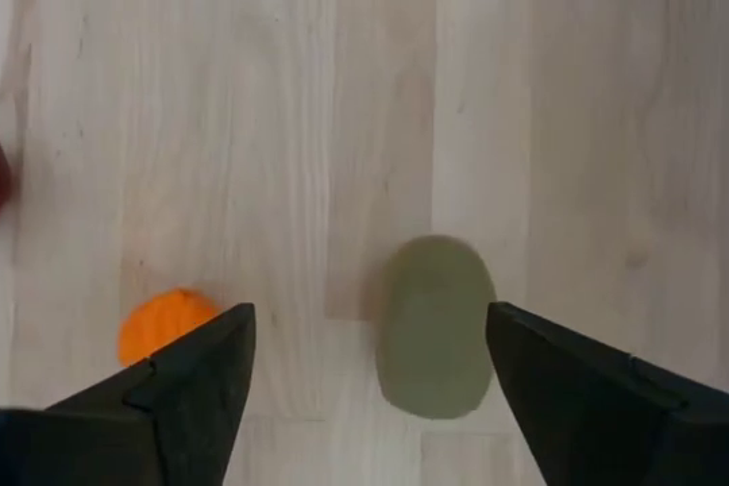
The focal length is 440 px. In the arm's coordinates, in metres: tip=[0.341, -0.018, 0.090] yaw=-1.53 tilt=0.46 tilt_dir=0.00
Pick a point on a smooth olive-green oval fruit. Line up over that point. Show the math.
Smooth olive-green oval fruit: at (435, 369)
Going straight down, the gripper lands at: (346, 305)
Gap right in the image ≈ 0.030 m
Gap up in the image ≈ -0.021 m
Image right, in the arm's axes = (cos(yaw), sin(yaw)) = (cos(-1.53), sin(-1.53)) = (0.041, -0.999)
Image up, in the arm's axes = (-sin(yaw), cos(yaw)) = (0.999, 0.041)
Move = gap right * image right + gap up * image up = 0.030 * (0.041, -0.999) + (-0.021) * (0.999, 0.041) = (-0.020, -0.031) m
New position = tip + move = (0.341, -0.018) + (-0.020, -0.031) = (0.321, -0.049) m
Length of the move = sqrt((-0.020)^2 + (-0.031)^2) = 0.037 m
Lined up before moving (within 0.02 m)? 0.037 >= 0.02, so no
